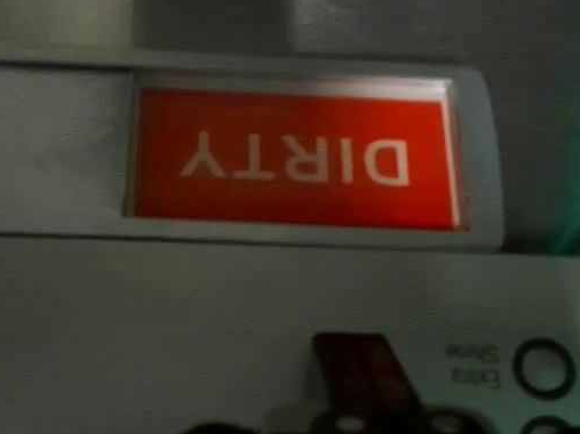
Operator: If you cut out the round Extra Shine button at (545, 368) and the DIRTY sign and pasted them in a row reversing their left-to-right order, which would be leftmost, the DIRTY sign or the round Extra Shine button at (545, 368)?
Robot: The round Extra Shine button.
Operator: Working up from the photo's lower edge, would the round Extra Shine button at (545, 368) be met sooner than the DIRTY sign?
Robot: Yes.
Operator: With pixel rows counted downward from the top edge, which has the smaller row number, the round Extra Shine button at (545, 368) or the DIRTY sign?
Robot: The DIRTY sign.
